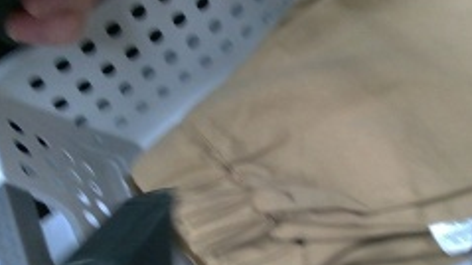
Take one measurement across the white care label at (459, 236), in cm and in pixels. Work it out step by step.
Physical span: about 1.3 cm
Edge pixels: (457, 221), (462, 254)
Span in the image = sqrt((462 - 457)^2 + (254 - 221)^2) = 33 px
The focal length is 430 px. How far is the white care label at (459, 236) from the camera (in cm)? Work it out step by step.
Distance = focal length * physical span / span in the image = 430 * 1.3 / 33 = 16.9 cm
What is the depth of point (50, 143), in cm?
21.3
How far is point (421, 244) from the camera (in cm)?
17.5
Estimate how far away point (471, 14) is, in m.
0.222
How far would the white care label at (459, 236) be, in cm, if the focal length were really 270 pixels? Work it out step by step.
Distance = focal length * physical span / span in the image = 270 * 1.3 / 33 = 10.6 cm
